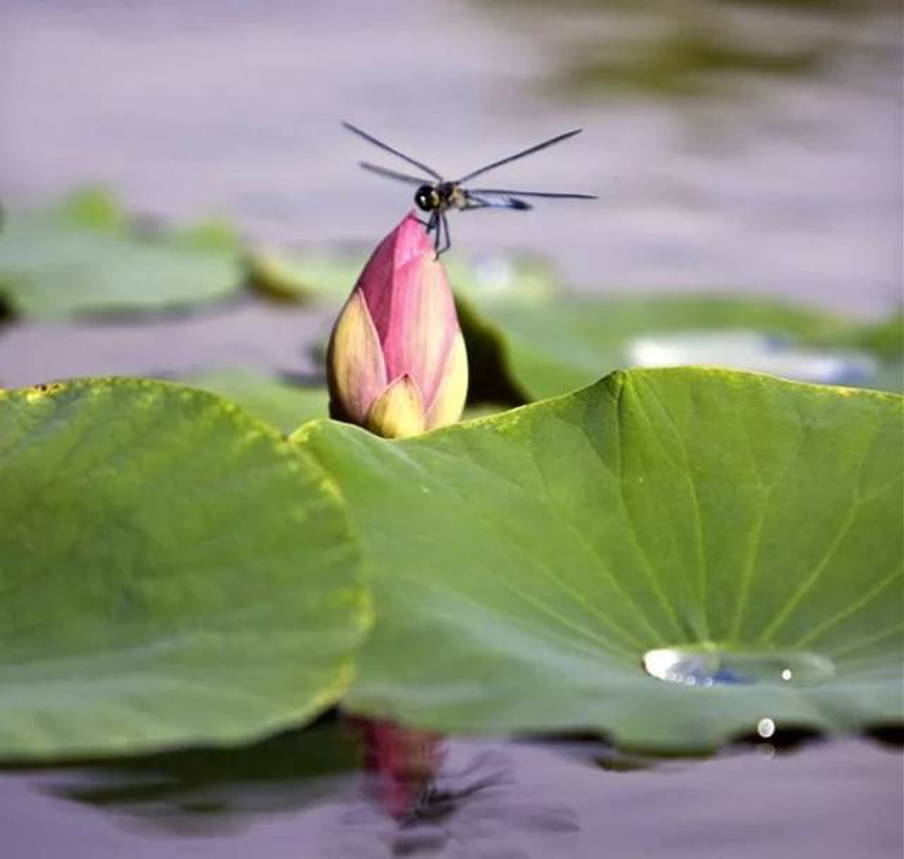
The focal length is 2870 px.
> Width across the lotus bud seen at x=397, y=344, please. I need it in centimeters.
3.9 centimeters.
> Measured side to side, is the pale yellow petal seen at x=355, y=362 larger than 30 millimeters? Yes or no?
No.
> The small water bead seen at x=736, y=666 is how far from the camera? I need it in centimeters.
80.1 centimeters.
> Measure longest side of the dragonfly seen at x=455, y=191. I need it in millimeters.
76 millimeters.
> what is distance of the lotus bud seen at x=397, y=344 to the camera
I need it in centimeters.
85.9 centimeters.
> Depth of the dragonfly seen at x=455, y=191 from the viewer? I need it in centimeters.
91.3 centimeters.
